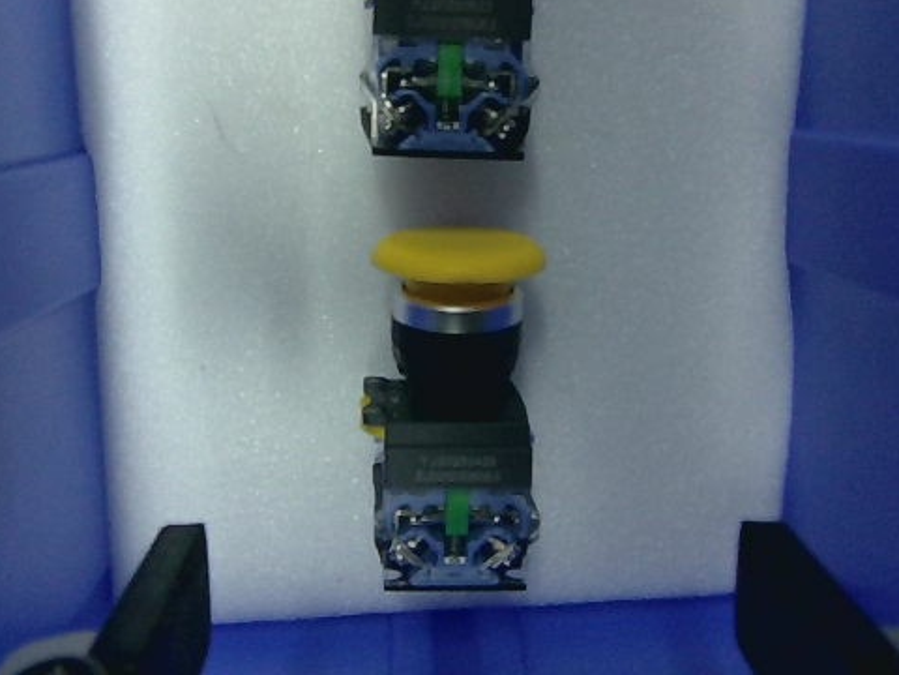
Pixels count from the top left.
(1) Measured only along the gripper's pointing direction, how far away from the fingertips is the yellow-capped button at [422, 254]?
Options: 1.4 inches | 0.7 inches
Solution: 1.4 inches
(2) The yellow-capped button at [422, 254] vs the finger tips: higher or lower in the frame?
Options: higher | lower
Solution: higher
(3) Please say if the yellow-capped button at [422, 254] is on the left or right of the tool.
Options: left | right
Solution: left
